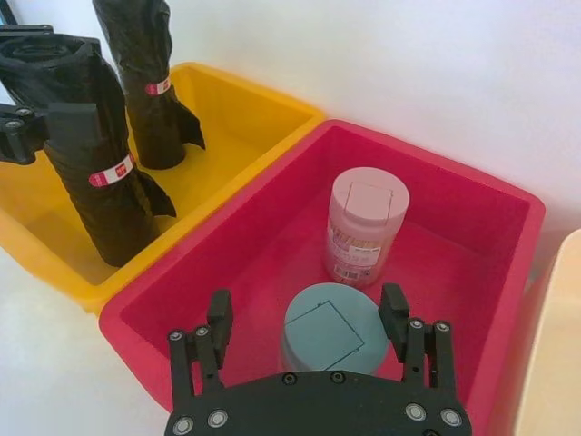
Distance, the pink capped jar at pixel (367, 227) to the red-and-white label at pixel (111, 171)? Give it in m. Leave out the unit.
0.158
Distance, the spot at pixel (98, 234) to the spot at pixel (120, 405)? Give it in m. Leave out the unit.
0.112
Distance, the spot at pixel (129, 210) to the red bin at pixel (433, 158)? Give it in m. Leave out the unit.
0.229
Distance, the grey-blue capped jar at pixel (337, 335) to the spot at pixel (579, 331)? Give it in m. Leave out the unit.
0.218
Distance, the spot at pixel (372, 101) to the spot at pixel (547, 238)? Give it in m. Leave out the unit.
0.176
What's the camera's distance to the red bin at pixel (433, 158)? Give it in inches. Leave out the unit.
11.1
